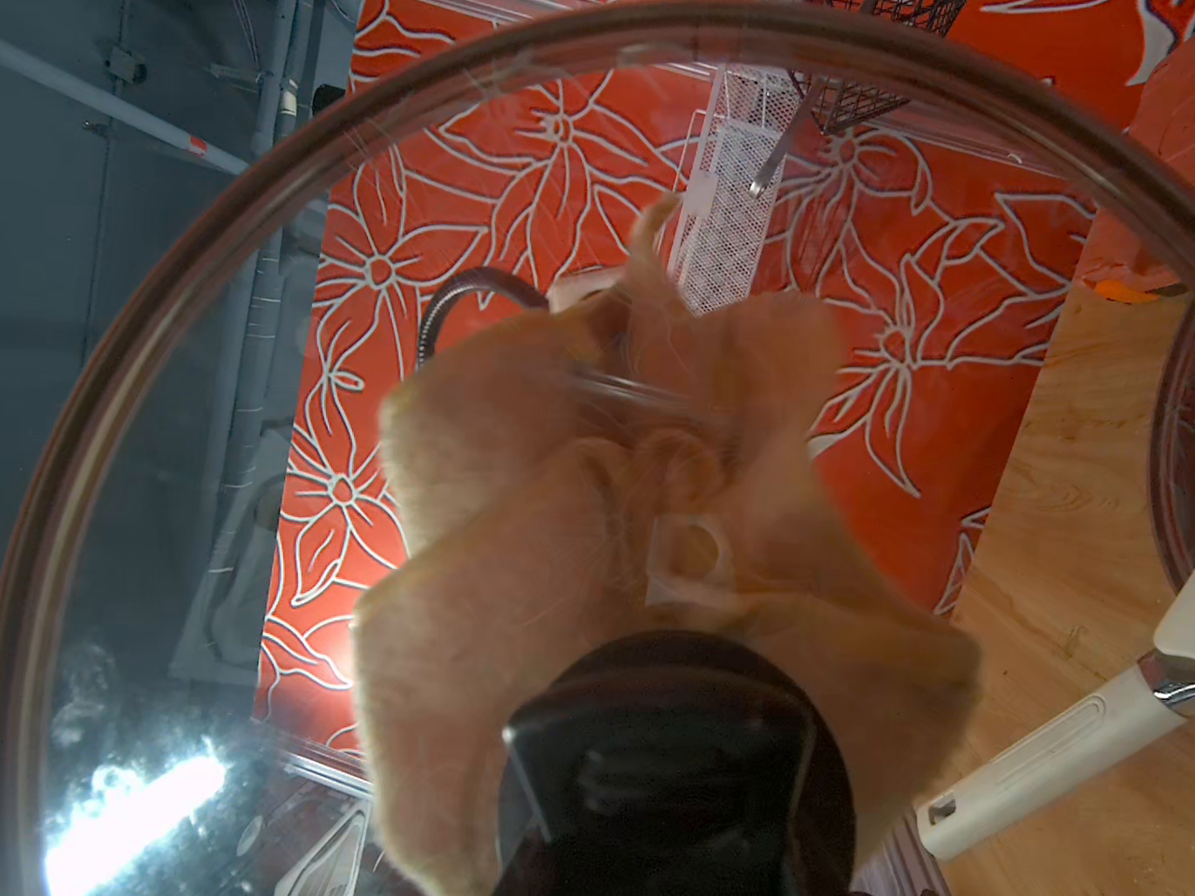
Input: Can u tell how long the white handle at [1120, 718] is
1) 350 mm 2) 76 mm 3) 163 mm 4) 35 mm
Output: 3
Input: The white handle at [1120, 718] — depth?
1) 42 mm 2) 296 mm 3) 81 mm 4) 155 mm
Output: 2
